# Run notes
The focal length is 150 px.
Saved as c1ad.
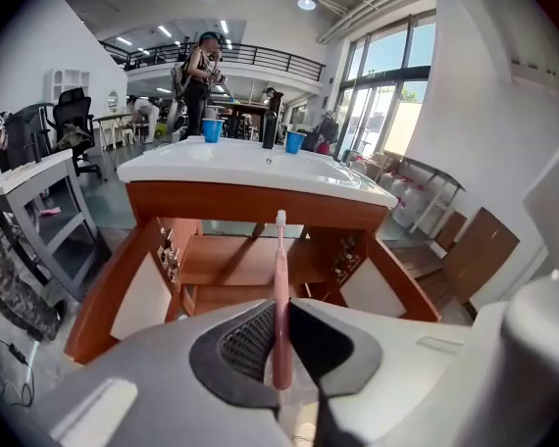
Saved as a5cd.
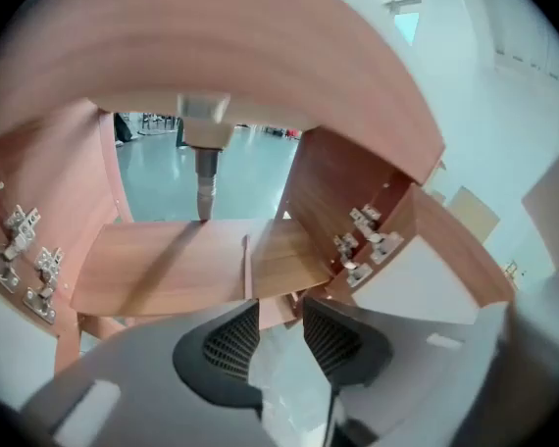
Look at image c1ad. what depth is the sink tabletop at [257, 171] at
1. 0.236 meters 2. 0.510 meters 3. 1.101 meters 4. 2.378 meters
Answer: 1.
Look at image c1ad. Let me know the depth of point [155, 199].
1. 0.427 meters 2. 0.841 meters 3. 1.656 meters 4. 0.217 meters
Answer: 4.
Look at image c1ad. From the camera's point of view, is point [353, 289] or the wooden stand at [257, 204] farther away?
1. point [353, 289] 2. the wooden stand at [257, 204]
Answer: 1.
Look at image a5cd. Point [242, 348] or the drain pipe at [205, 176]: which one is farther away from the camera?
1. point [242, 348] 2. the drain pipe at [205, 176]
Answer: 2.
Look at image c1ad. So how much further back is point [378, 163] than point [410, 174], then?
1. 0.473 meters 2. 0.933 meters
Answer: 1.
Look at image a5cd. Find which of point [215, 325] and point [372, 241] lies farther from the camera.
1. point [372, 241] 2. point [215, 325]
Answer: 1.
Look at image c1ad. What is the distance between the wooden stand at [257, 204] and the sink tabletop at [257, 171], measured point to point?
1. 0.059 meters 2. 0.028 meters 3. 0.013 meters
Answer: 1.
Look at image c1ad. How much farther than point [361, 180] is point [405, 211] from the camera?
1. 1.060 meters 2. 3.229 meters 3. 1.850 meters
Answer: 1.
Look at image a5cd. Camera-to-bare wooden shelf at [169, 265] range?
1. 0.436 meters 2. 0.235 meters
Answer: 2.
